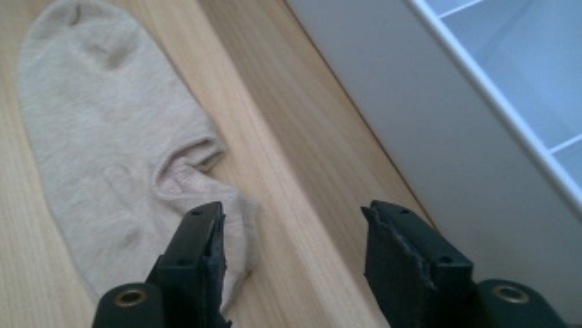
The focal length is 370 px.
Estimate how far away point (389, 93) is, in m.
0.148
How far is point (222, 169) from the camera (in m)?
0.181
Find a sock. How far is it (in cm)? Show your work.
Position in the image: (111, 161)
Edges: (48, 202), (211, 119)
Apparent size = √((211 - 48)² + (202 - 119)²) = 183 px
Physical size ≈ 8.9 cm
Depth = focal length × physical size / apparent size = 370 × 8.9 / 183 = 18.0 cm
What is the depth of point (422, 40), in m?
0.114
